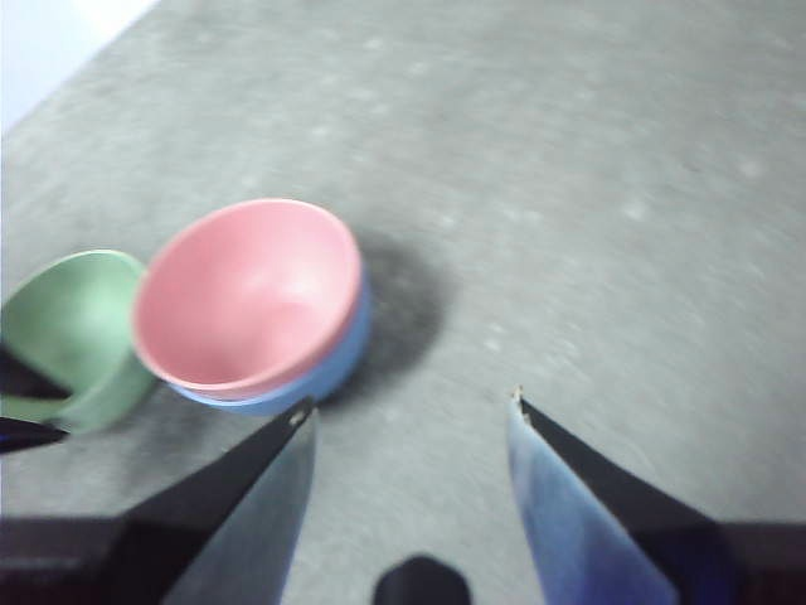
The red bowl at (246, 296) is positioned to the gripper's left.
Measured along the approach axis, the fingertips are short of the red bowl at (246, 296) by 28.8 centimeters.
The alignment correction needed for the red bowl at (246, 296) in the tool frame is 12.6 centimeters to the left and 8.1 centimeters down.
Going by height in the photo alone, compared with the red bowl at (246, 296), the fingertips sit lower.
